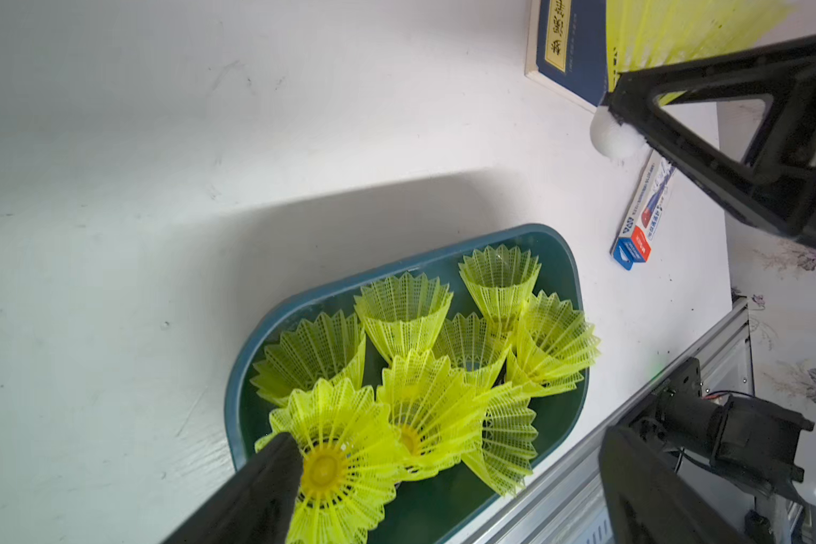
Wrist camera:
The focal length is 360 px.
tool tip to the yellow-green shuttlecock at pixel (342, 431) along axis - 7.1 cm.
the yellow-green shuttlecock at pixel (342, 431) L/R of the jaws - Left.
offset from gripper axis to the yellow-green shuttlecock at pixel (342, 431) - 6.3 cm to the left, 8.8 cm down.
